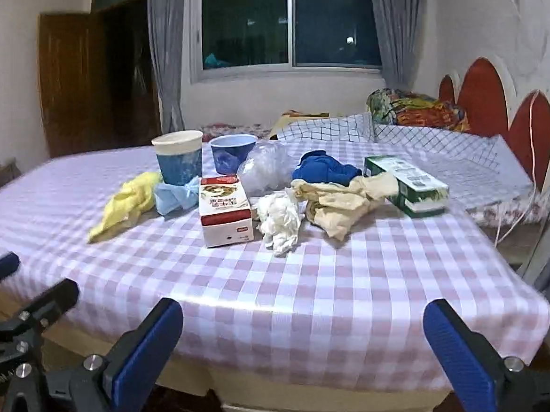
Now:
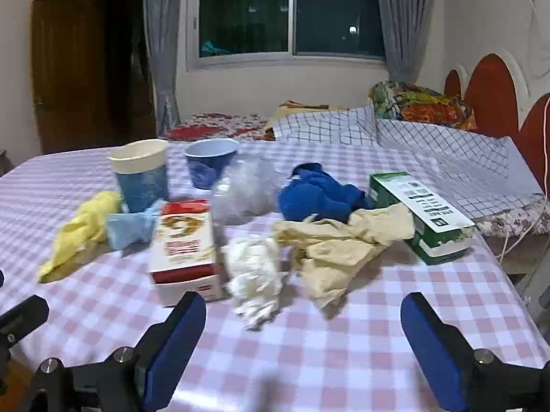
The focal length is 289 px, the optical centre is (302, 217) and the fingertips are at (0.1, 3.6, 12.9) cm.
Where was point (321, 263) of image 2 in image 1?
[329, 209]
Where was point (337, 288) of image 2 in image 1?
[342, 225]
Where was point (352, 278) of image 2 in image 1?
[353, 224]
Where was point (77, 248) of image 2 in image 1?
[124, 216]
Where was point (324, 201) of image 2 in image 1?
[329, 173]
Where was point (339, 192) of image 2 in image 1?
[341, 168]
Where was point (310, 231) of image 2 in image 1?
[320, 186]
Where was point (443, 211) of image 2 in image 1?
[423, 178]
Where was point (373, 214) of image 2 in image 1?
[367, 180]
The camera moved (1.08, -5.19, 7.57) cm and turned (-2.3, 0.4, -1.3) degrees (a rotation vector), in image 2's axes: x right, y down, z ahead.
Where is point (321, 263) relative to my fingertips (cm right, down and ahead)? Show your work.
Same point in image 1: (329, 209)
Lens distortion: small
With the camera's turn undone = (329, 209) rotated by (2.3, -0.4, 1.3) degrees = (327, 198)
Shift in y = 198 - 263 = -65 px
Pixels from centre = 198 - 217 = -19 px
Depth = (focal length * move down - pixels from centre * move ahead) / shift = (289 * (-5.19) - (-19) * 7.57) / (-65) = (-1499.91 - (-143.83)) / (-65) = -1356.08 / (-65) = 20.9 cm
Right of the camera = (x - centre x) * depth / focal length = (321 - 302) * 20.9 / 289 = 1.4 cm
Down from the camera = (y - centre y) * depth / focal length = (263 - 217) * 20.9 / 289 = 3.3 cm
From the fingertips = (right, down, depth) - fingertips = (1.4, 3.3, 20.9) - (0.1, 3.6, 12.9) = (1.3, -0.3, 8.0) cm
Between the fingers? no
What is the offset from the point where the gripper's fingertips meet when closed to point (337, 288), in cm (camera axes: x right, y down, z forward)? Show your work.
Same point in image 1: (342, 225)
Lens distortion: small
With the camera's turn undone = (342, 225) rotated by (2.3, -0.4, 1.3) degrees = (340, 214)
Shift in y = 214 - 288 = -74 px
Pixels from centre = 214 - 217 = -3 px
Depth = (focal length * move down - pixels from centre * move ahead) / shift = (289 * (-5.19) - (-3) * 7.57) / (-74) = (-1499.91 - (-22.71)) / (-74) = -1477.2 / (-74) = 20.0 cm
Right of the camera: about 2.5 cm
Down from the camera: about 5.1 cm
From the fingertips = (right, down, depth) - fingertips = (2.5, 5.1, 20.0) - (0.1, 3.6, 12.9) = (2.4, 1.5, 7.1) cm
Between the fingers? no
